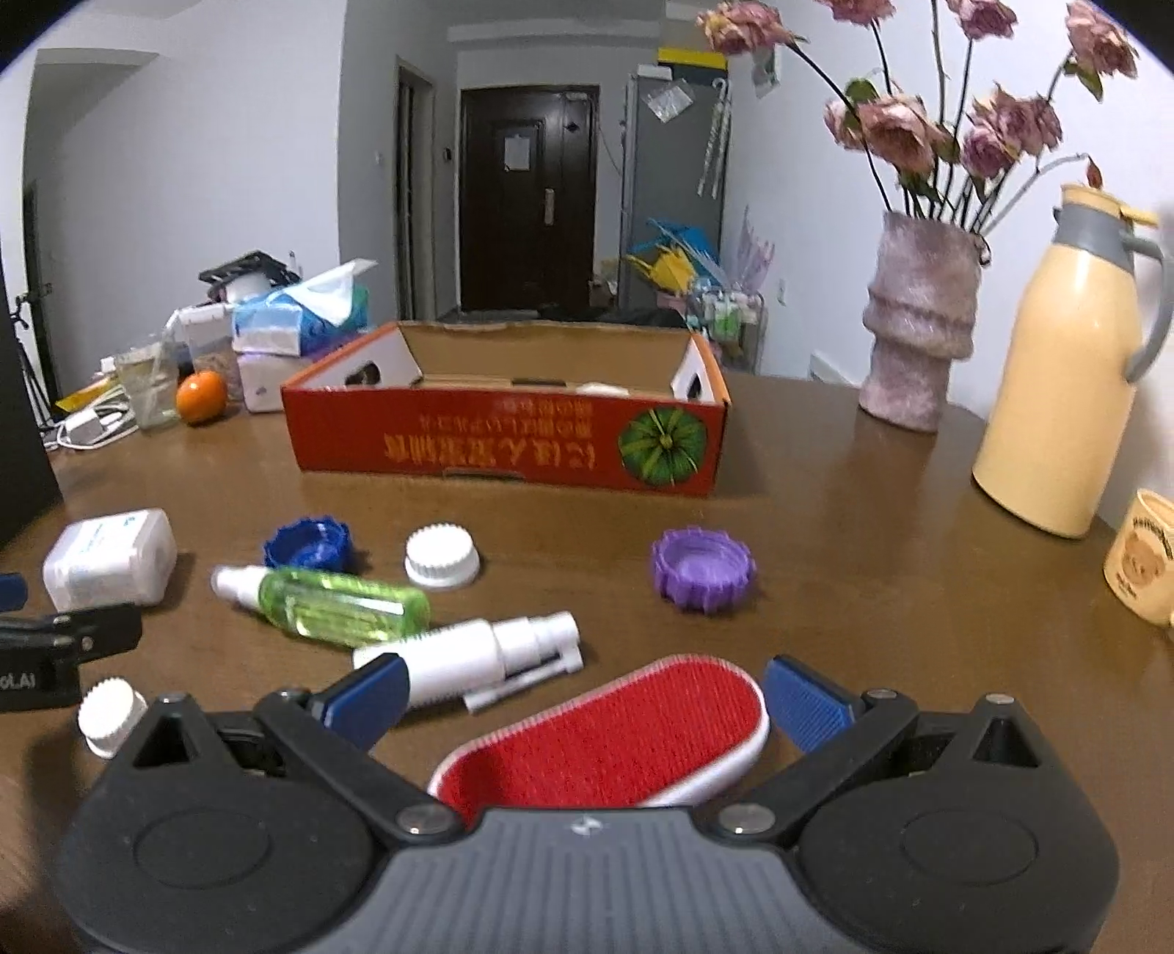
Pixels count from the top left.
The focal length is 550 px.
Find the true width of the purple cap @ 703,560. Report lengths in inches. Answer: 2.1 in
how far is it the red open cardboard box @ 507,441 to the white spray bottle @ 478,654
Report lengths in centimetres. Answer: 18.6 cm
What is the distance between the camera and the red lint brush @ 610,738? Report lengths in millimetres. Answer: 176 mm
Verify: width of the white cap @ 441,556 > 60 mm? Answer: no
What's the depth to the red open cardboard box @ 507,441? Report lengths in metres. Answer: 0.363 m
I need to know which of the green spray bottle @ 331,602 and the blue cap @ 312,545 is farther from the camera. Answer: the blue cap
